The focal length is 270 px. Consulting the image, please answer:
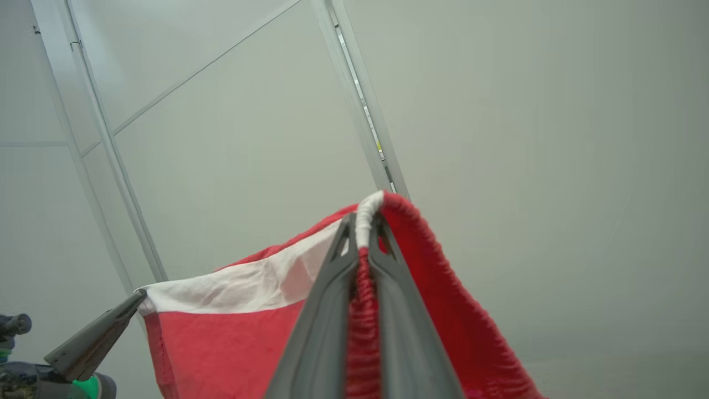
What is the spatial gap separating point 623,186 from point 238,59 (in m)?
1.00

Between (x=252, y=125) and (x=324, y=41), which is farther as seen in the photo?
(x=252, y=125)

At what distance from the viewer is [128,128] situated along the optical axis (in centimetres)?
99.0

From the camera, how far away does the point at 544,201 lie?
0.60 meters

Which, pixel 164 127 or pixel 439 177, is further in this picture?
pixel 164 127

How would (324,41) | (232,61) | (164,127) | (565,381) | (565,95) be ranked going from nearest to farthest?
(565,381) → (565,95) → (324,41) → (232,61) → (164,127)

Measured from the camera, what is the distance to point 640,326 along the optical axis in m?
0.57

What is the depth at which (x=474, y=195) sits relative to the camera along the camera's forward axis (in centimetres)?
64.7

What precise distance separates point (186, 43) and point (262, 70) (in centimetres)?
30.2

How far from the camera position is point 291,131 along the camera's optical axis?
0.77 meters

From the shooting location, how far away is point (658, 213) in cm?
53.5

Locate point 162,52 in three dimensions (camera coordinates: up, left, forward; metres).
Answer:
(0.479, 0.634, 0.877)

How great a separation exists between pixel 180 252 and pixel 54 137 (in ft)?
1.87

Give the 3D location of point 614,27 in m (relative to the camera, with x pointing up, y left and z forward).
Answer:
(0.336, -0.510, 0.512)

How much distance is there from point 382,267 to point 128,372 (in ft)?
4.04

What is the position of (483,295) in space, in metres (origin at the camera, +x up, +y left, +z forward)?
(-0.242, -0.317, 0.674)

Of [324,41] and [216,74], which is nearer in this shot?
[324,41]

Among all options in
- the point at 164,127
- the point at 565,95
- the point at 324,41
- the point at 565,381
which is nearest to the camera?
the point at 565,381

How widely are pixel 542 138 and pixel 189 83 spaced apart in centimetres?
100.8

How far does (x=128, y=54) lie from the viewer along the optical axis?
0.93m

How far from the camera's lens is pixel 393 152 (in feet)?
2.28

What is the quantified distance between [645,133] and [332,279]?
0.75 meters

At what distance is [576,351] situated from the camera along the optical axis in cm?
62.1
